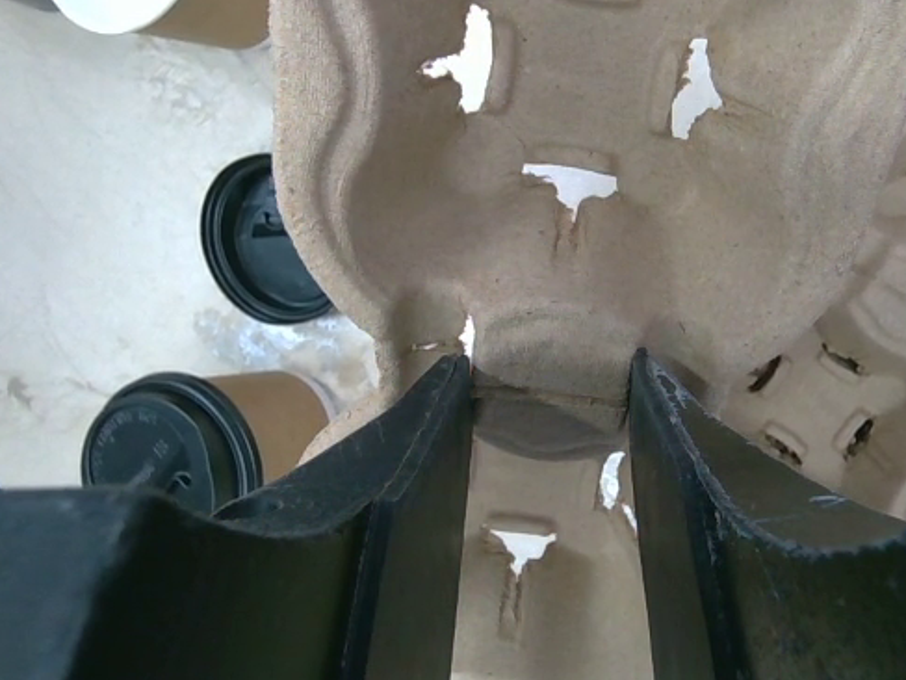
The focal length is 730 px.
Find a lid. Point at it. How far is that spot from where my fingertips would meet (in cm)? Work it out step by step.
Where the fingertips would meet: at (552, 371), depth ≈ 14.9 cm
Lid: at (253, 261), depth ≈ 40.3 cm
Forward = object depth - fingertip depth = 40.3 - 14.9 = 25.4 cm
Right of the fingertips ≈ -16.8 cm
Down from the fingertips ≈ -3.0 cm
Straight-line distance = sqrt(forward^2 + right^2 + down^2) = sqrt(25.4^2 + (-16.8)^2 + (-3.0)^2) = 30.6 cm
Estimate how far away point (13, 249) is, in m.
0.460
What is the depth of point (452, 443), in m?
0.111
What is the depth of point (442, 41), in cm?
13.8
